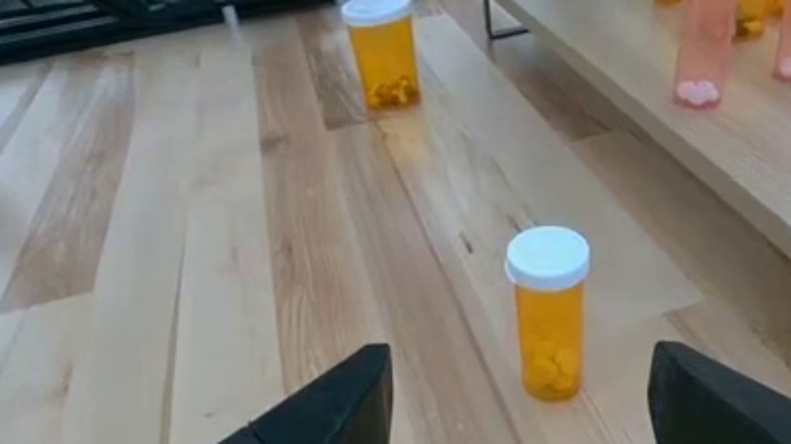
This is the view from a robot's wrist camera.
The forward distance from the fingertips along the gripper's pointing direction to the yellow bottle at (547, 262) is 4.1 inches.
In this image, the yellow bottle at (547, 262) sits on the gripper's right.
